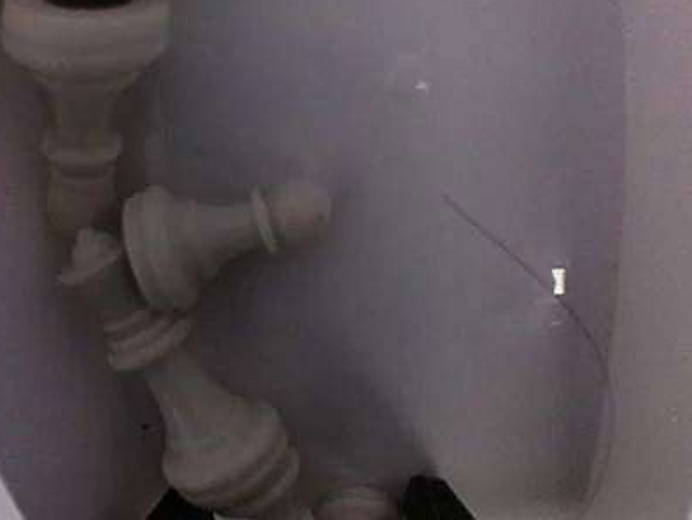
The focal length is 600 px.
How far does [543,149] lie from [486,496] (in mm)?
61

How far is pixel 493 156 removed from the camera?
0.240 feet

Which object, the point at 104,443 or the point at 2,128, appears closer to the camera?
the point at 2,128

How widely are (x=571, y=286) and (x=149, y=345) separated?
0.192 feet

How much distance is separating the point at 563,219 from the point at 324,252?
32 millimetres

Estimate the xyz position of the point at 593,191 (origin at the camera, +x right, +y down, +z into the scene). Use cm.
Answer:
(3.3, -0.8, 7.4)

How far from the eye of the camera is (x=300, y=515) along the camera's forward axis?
0.094m

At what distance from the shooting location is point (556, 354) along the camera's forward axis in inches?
3.33

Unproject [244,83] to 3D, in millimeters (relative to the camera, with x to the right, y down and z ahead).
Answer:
(-12, -22, 71)

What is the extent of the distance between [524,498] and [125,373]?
70mm

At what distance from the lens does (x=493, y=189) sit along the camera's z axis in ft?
0.246

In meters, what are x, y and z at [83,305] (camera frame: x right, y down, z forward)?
(-0.037, 0.007, 0.078)

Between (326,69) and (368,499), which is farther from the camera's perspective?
(368,499)

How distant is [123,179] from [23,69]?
20 millimetres

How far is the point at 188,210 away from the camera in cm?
7.3

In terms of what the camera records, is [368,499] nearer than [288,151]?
No

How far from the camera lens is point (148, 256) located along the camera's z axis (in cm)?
7.1

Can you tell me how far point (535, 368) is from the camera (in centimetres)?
8.6

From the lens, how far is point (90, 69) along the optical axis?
0.190 feet

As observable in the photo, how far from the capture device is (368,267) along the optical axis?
0.080m

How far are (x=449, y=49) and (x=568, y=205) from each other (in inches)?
1.02
